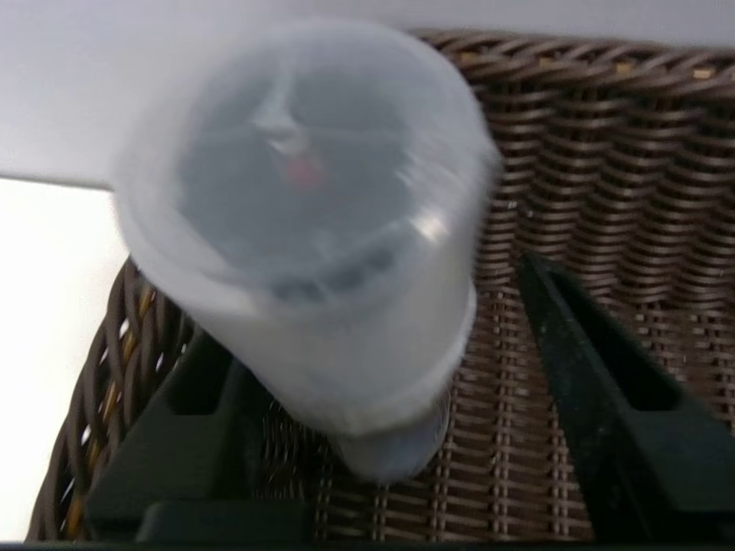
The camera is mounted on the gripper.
How much deeper does the spot at (43, 404) sit in the image than the spot at (585, 86)?
A. 0.086 meters B. 0.219 meters C. 0.138 meters
A
distance from the spot at (585, 86) to the spot at (43, 404)?
A. 0.248 meters B. 0.415 meters C. 0.694 meters
A
what's the real distance the spot at (462, 29) to the spot at (24, 24)
A. 0.072 meters B. 0.155 meters
B
How far away from the viewer does the spot at (24, 24) sit?
A. 0.173 meters B. 0.100 meters
A
From this vantage point, how far off is the spot at (462, 29)?
A. 0.139 meters B. 0.614 meters C. 0.374 meters D. 0.228 meters
A
Depth to the spot at (587, 70), please.
A. 0.038 meters B. 0.130 meters C. 0.239 meters D. 0.071 meters
B
